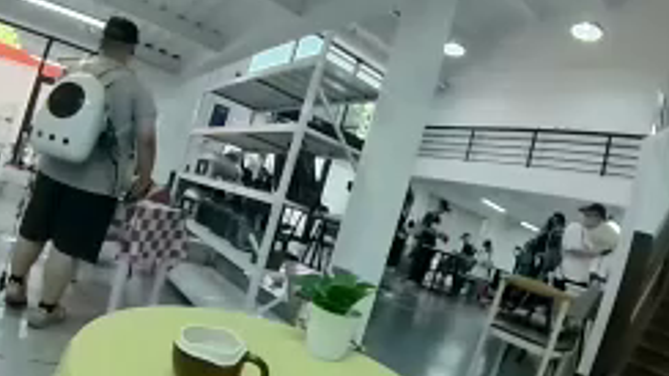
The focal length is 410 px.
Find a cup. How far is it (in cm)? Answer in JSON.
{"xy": [209, 352], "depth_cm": 51.3}
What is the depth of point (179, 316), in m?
0.766
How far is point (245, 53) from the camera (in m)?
4.140
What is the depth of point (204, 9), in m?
4.030
